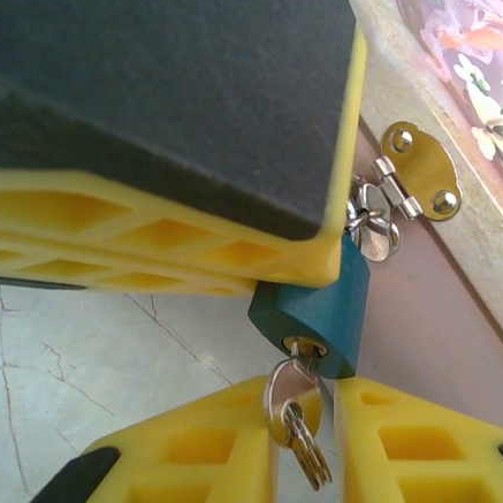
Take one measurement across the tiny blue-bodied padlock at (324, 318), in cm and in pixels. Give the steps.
Real size ≈ 1.8 cm
Edges: (276, 346), (366, 295)
Size in the image = √((366 − 276)² + (346 − 295)²) = 103 px
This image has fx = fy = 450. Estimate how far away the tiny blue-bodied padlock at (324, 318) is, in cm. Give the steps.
Distance = focal length × real size / size in the image = 450 × 1.8 / 103 = 7.9 cm
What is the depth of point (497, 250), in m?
0.10
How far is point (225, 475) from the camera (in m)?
0.06
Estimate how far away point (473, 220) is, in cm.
9.7
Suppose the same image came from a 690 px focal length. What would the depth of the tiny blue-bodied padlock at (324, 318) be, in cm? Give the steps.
Distance = focal length × real size / size in the image = 690 × 1.8 / 103 = 12.1 cm
